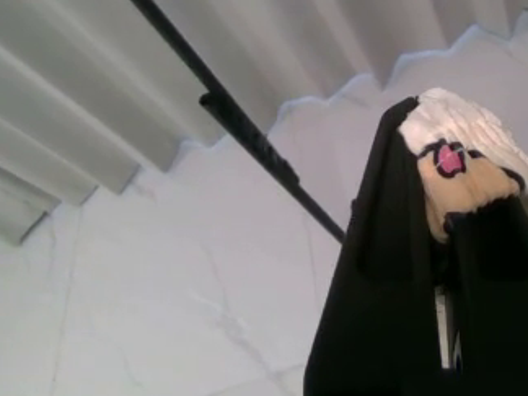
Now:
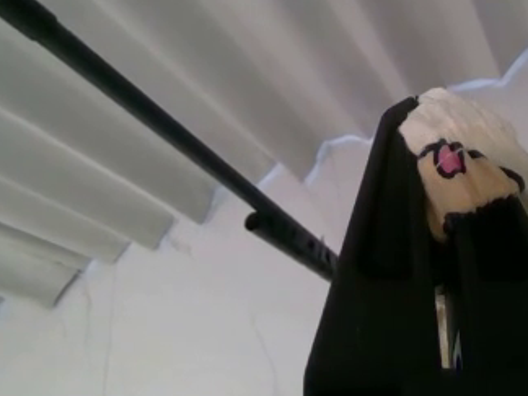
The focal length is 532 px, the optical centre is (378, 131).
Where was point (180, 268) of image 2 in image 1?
[144, 210]
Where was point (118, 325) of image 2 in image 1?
[82, 260]
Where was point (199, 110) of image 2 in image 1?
[171, 57]
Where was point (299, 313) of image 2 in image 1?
[252, 248]
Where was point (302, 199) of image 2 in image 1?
hidden
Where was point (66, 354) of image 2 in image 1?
[30, 286]
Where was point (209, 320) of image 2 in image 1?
[168, 254]
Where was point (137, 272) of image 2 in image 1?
[103, 214]
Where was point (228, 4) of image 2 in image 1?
out of view
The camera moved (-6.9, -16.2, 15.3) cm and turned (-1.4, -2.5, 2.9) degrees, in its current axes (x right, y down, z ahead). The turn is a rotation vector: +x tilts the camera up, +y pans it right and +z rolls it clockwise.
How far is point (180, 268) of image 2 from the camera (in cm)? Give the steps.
Match in image 1: (144, 210)
Lens distortion: small
With the camera's turn undone = (144, 210) rotated by (1.4, 2.5, -2.9) degrees = (176, 206)
Parallax in y = 206 - 268 = -62 px
Pixels from centre = 206 - 131 = 75 px
Depth = (focal length * move down - pixels from centre * move ahead) / parallax = (532 * (-16.2) - 75 * 15.3) / (-62) = (-8618.4 - 1147.5) / (-62) = -9765.9 / (-62) = 157.5 cm
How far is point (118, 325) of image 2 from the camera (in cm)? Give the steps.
Match in image 1: (82, 260)
Lens distortion: small
With the camera's turn undone = (82, 260) rotated by (1.4, 2.5, -2.9) degrees = (120, 257)
Parallax in y = 257 - 325 = -68 px
Pixels from centre = 257 - 131 = 126 px
Depth = (focal length * move down - pixels from centre * move ahead) / parallax = (532 * (-16.2) - 126 * 15.3) / (-68) = (-8618.4 - 1927.8) / (-68) = -10546.2 / (-68) = 155.1 cm
